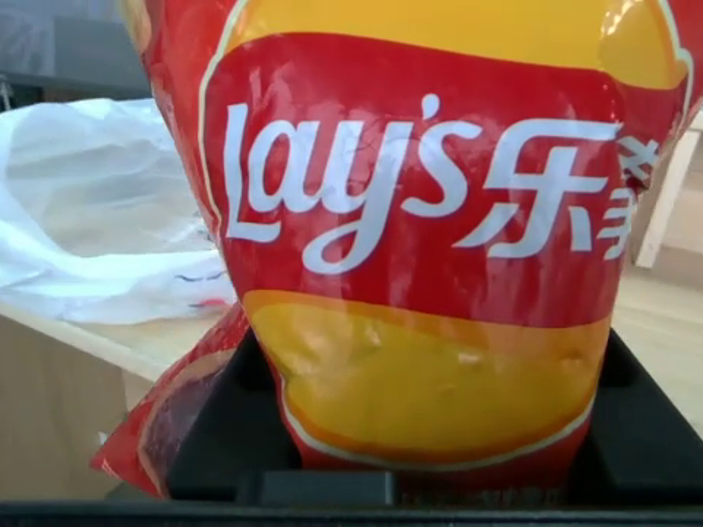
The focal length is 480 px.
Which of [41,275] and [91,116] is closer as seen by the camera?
[41,275]

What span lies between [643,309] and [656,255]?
153 mm

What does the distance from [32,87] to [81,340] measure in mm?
592

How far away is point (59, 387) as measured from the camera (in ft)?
3.608

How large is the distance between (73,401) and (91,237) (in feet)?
2.744

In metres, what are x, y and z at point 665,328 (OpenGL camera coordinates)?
(0.288, -0.060, -0.423)

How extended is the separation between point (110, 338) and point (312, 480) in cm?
32.3

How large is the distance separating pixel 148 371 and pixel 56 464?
104.3 cm

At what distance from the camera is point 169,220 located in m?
0.547

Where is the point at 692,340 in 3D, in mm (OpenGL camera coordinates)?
(302, -68, -408)

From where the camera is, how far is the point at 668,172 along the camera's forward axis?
49.5 cm

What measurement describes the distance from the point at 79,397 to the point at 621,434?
4.242 ft

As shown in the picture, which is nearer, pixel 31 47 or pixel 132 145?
pixel 132 145

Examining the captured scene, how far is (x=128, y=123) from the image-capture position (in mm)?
463

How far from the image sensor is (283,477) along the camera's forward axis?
0.212 feet

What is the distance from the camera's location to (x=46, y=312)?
32.1cm

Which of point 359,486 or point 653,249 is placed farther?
point 653,249

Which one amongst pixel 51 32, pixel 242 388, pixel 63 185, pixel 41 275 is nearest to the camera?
pixel 242 388

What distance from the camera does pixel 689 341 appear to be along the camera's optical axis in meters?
0.408

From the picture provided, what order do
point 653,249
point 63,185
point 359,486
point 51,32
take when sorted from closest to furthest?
point 359,486 < point 63,185 < point 653,249 < point 51,32

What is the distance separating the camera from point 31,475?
1100 mm

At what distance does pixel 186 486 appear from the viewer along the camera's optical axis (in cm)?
6.9

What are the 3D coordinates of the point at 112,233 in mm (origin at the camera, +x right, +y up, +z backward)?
(-237, 30, -496)
